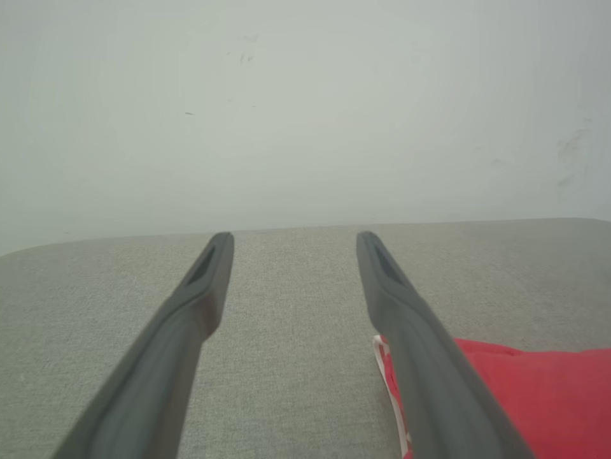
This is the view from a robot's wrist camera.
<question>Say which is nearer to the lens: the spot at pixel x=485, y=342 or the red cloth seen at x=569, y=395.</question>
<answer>the red cloth seen at x=569, y=395</answer>
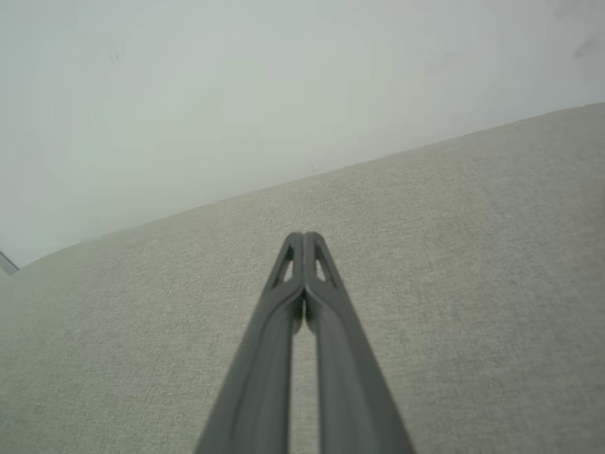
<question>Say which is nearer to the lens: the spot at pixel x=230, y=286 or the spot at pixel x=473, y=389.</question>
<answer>the spot at pixel x=473, y=389</answer>
